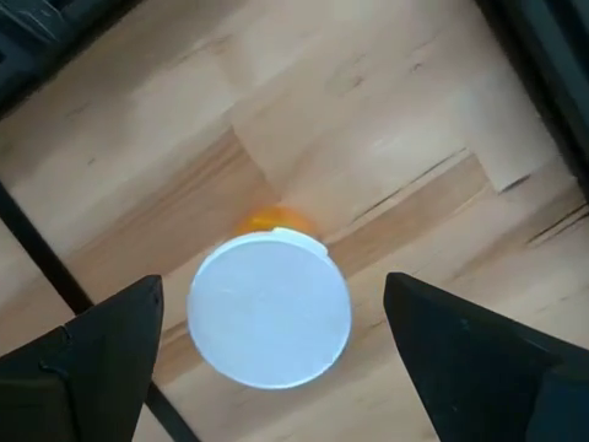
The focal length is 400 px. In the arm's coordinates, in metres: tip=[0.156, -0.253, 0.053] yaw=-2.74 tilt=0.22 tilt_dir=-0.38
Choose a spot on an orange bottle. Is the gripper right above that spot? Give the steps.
Orange bottle: pixel (270, 308)
Spot straight below the gripper: (278, 290)
Offset right in the image: about -0.002 m
Offset up in the image: about -0.005 m
Image right, in the arm's axes = (cos(yaw), sin(yaw)) = (cos(-2.74), sin(-2.74)) = (-0.920, -0.391)
Image up, in the arm's axes = (-sin(yaw), cos(yaw)) = (0.391, -0.920)
Move = offset right * image right + offset up * image up = -0.002 * (-0.920, -0.391) + (-0.005) * (0.391, -0.920) = (0.000, 0.005) m
Target = tip + move = (0.156, -0.253) + (0.000, 0.005) = (0.156, -0.248) m
Length of the move = sqrt(0.000^2 + 0.005^2) = 0.005 m
Lined up (within 0.02 m)? 0.005 < 0.02, so yes
